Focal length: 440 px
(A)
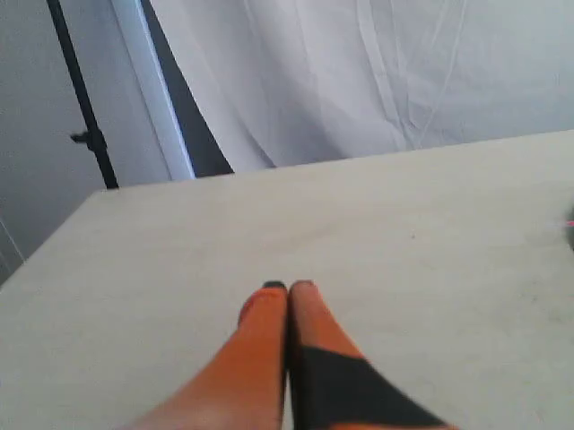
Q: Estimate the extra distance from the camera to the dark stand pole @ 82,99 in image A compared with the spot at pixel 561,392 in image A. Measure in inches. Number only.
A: 18.7
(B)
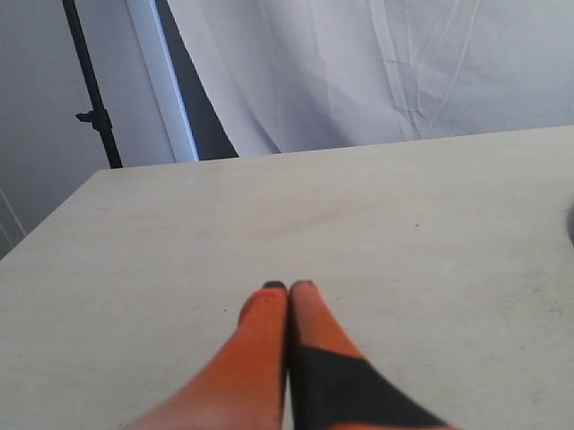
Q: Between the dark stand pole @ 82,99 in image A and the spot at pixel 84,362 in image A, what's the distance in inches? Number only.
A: 20.1
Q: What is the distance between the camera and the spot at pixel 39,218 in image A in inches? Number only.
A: 43.9
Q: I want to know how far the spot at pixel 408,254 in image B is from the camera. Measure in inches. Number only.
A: 16.4
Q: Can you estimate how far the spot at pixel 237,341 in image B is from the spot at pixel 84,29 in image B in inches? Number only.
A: 37.3
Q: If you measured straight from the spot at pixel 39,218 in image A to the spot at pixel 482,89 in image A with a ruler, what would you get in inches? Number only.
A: 41.0
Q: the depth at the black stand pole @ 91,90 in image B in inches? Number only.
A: 29.9
